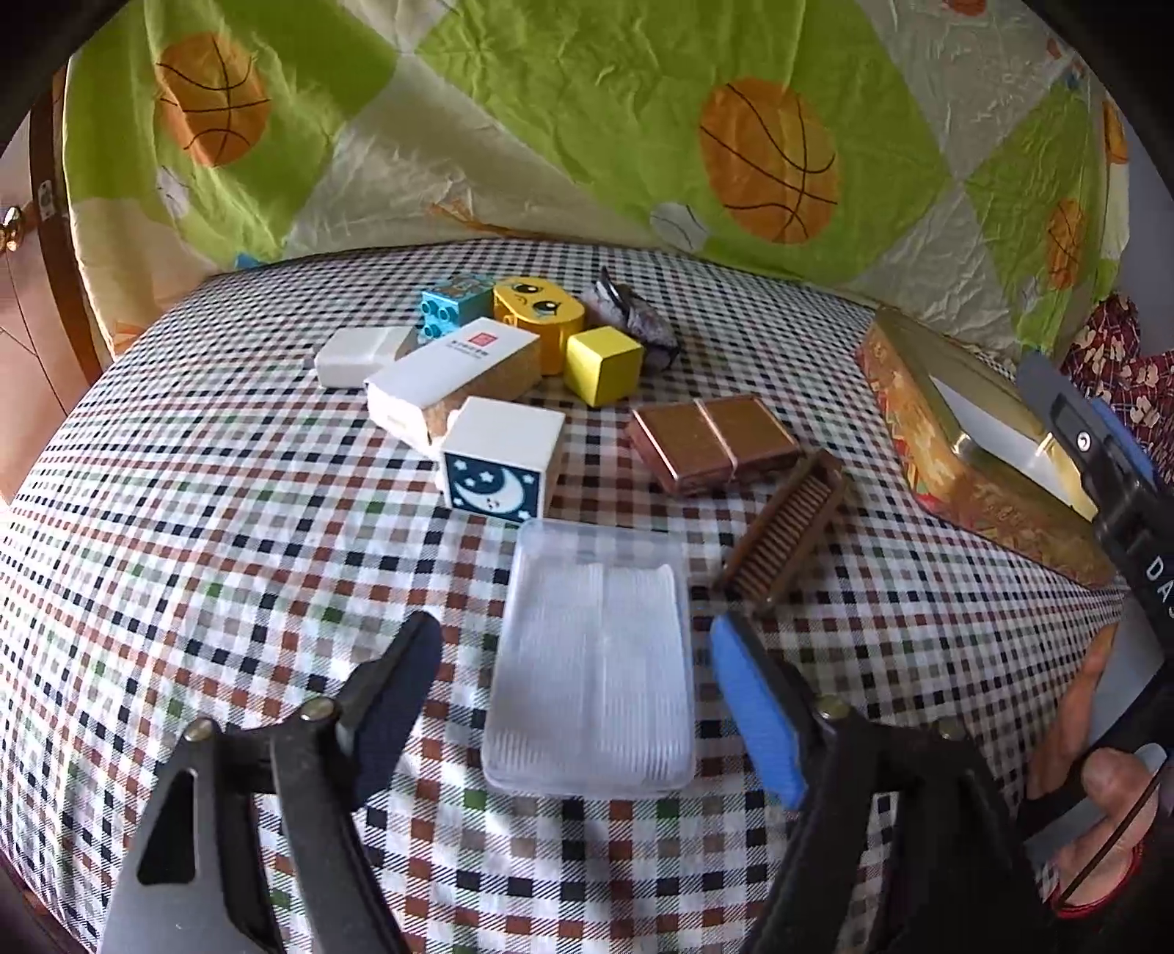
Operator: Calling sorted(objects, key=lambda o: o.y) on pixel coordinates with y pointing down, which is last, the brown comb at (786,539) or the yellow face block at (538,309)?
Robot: The brown comb.
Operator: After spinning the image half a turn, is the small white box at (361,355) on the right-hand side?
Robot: Yes.
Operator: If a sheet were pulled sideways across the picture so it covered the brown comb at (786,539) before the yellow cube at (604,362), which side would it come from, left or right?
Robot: Right.
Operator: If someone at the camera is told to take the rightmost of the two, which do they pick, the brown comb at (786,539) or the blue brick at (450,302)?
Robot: The brown comb.
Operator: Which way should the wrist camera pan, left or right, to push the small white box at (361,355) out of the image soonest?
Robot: Right.
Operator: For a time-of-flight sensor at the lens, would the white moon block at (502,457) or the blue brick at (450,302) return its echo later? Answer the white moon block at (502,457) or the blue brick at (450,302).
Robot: The blue brick.
